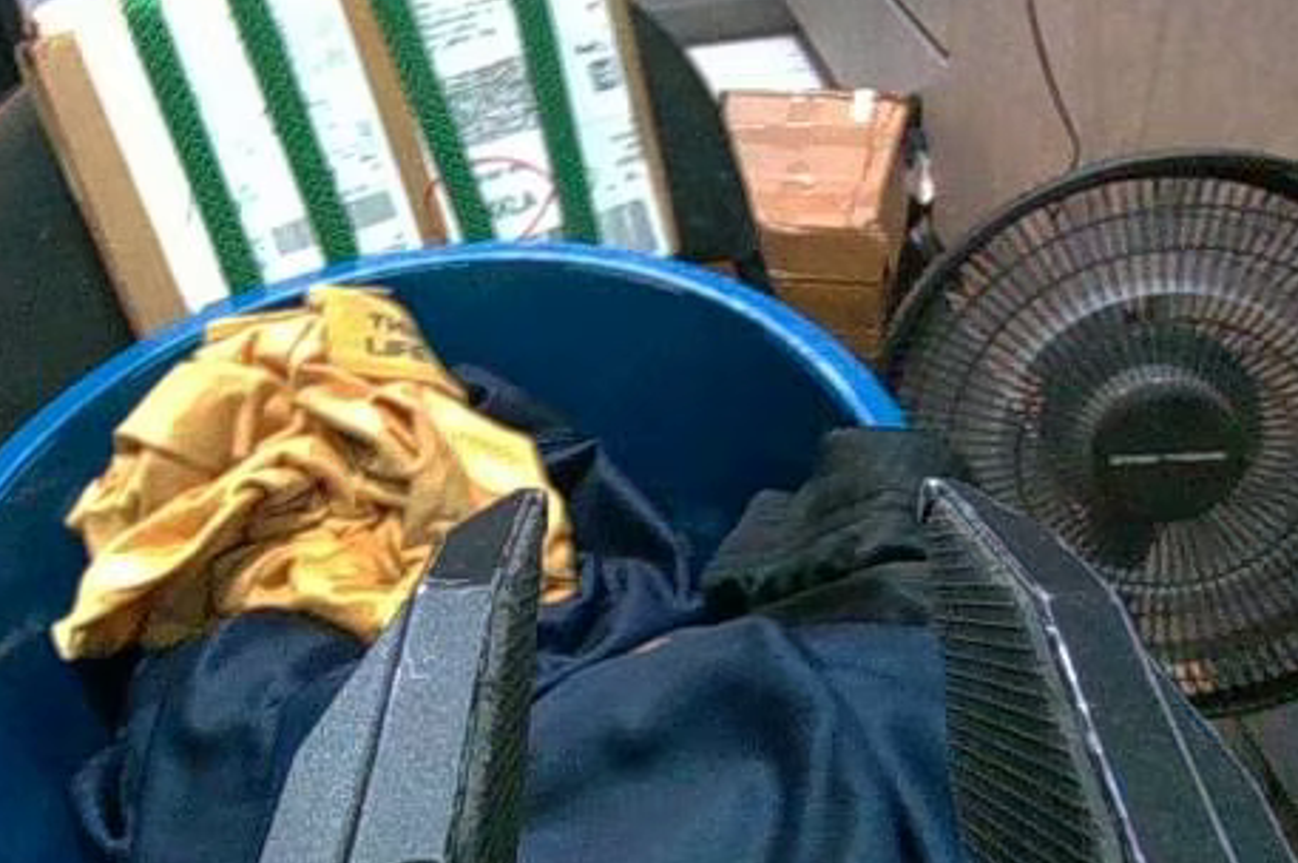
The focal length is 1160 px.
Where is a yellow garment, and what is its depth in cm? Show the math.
Position in the image: (293, 472)
Edge pixels: (98, 479), (535, 449)
Apparent span = sqrt((535 - 98)**2 + (479 - 449)**2) = 438 px
Real span ~ 14.1 cm
Depth = focal length * real span / apparent span = 1160 * 14.1 / 438 = 37.3 cm
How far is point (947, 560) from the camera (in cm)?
10.3
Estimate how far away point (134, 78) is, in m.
0.42
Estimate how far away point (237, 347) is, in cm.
37.8
